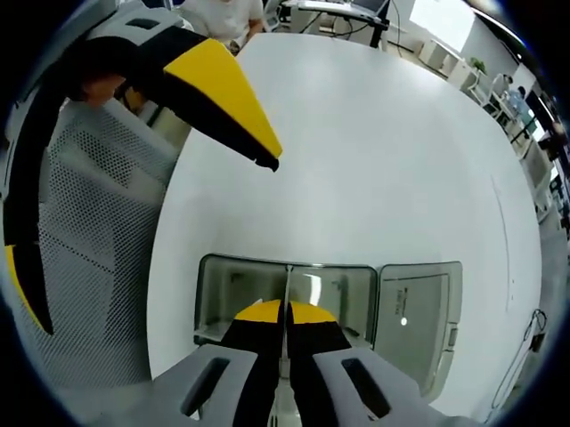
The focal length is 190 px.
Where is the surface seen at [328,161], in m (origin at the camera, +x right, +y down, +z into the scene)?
(0.045, -0.059, 0.189)

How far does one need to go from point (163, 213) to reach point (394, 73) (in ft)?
1.723

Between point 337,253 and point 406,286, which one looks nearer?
point 406,286

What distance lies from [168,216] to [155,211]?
35 millimetres

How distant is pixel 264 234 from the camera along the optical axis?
0.162 m

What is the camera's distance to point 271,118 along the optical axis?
0.688 feet

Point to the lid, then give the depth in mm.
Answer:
[419, 307], 116 mm

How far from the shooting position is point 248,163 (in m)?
0.186

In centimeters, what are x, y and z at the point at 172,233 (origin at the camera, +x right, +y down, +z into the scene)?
(-11.1, 1.6, 16.0)

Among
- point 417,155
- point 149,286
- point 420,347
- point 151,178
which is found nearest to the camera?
point 420,347

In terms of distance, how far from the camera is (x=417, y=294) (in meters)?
0.120

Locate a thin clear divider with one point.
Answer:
[287, 283]

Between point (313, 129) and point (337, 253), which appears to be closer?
point (337, 253)

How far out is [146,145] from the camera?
155 millimetres

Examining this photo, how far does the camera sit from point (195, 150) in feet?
0.633

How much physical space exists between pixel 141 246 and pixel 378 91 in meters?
0.425

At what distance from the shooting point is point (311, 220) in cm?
16.7

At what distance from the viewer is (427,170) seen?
0.635ft
